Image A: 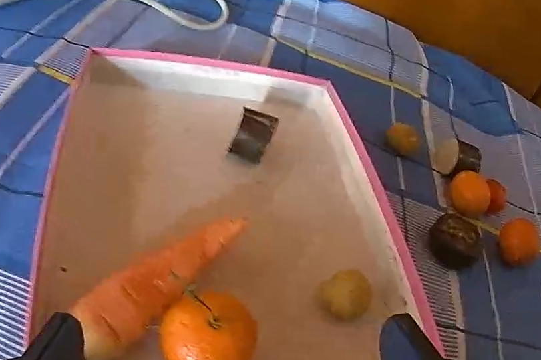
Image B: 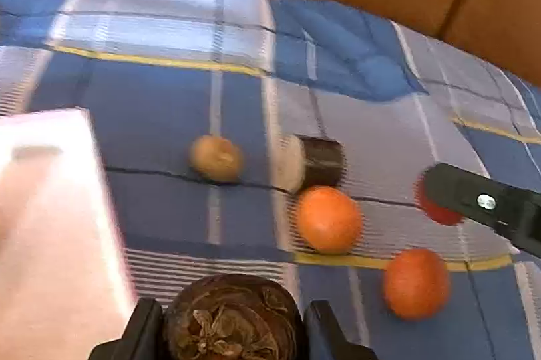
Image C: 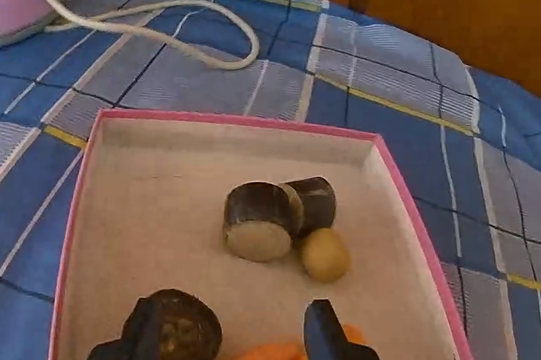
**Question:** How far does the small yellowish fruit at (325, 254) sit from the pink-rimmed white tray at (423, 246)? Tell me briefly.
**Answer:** About 6.0 cm, straight-line.

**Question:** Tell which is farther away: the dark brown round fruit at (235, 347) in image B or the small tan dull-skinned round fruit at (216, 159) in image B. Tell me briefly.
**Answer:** The small tan dull-skinned round fruit is deeper.

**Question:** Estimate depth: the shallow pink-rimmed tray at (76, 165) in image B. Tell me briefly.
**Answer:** 21.8 cm or so.

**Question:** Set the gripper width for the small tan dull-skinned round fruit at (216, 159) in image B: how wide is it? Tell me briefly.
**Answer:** That'd be about 3.1 cm.

